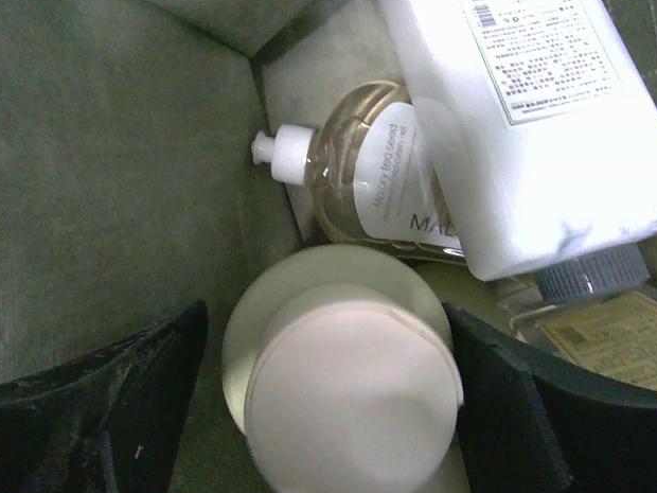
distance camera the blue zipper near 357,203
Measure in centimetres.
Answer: no blue zipper visible
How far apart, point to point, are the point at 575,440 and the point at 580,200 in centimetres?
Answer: 10.0 cm
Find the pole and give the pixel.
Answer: no pole in view
